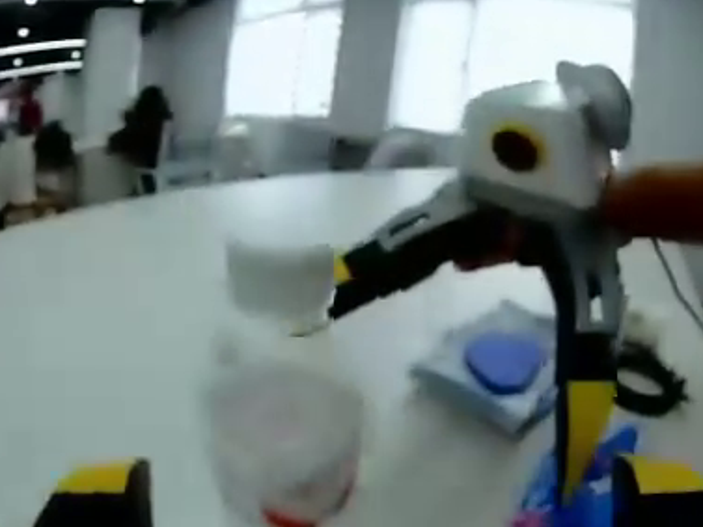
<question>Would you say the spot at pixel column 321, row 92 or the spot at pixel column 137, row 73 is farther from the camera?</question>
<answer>The spot at pixel column 137, row 73</answer>
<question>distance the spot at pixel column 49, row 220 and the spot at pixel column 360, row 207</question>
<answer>Approx. 0.74 meters</answer>
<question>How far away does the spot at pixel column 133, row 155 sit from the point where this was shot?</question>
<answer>Approx. 2.45 meters</answer>
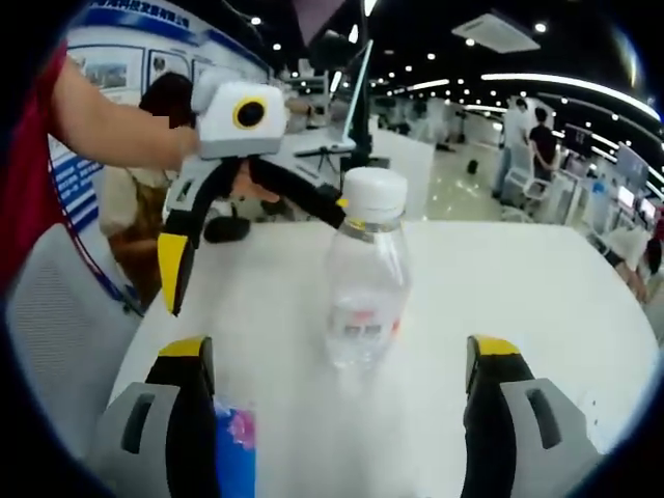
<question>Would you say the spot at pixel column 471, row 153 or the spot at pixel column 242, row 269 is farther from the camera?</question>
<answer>The spot at pixel column 471, row 153</answer>
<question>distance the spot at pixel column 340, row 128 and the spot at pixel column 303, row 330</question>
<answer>Approx. 0.43 meters</answer>
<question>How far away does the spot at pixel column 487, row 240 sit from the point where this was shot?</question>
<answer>Approx. 0.39 meters</answer>
